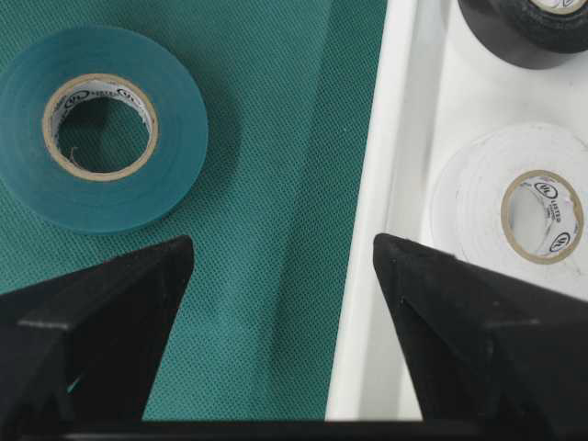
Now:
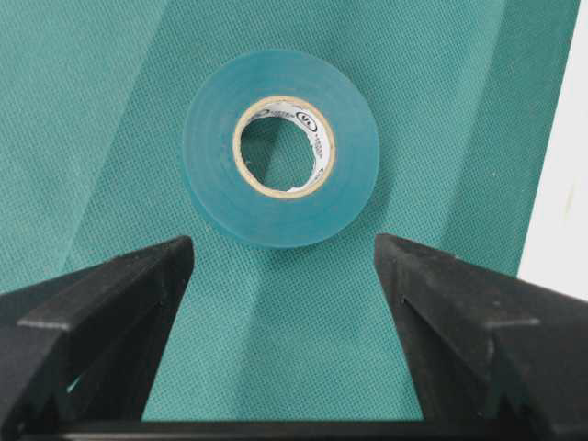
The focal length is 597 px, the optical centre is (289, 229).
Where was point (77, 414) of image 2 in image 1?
on the gripper
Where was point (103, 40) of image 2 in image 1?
out of view
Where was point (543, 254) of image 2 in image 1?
[405, 204]
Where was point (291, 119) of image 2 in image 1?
[118, 98]
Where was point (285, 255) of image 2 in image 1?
[128, 240]
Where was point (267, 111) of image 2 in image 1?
[87, 92]
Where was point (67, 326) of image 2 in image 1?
on the gripper
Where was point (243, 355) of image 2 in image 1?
hidden
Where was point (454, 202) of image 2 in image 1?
[305, 163]
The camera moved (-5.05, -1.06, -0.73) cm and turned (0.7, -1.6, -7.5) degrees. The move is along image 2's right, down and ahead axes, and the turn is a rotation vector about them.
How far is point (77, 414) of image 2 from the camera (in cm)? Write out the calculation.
In image 1: it moves with the camera, so can't triangulate
Depth ≈ 11.5 cm
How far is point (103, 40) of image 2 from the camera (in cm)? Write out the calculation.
In image 1: out of view, so can't triangulate
Depth ≈ 21.5 cm
